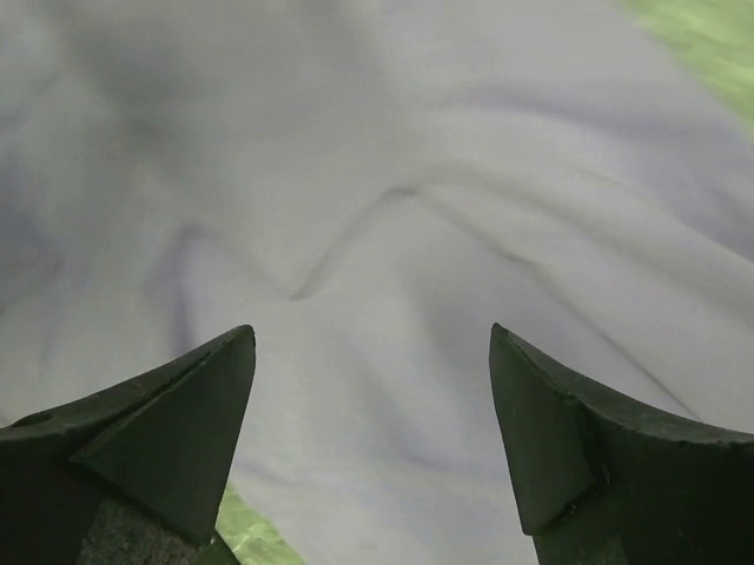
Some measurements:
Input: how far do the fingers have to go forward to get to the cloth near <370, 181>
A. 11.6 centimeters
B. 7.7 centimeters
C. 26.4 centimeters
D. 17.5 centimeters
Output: A. 11.6 centimeters
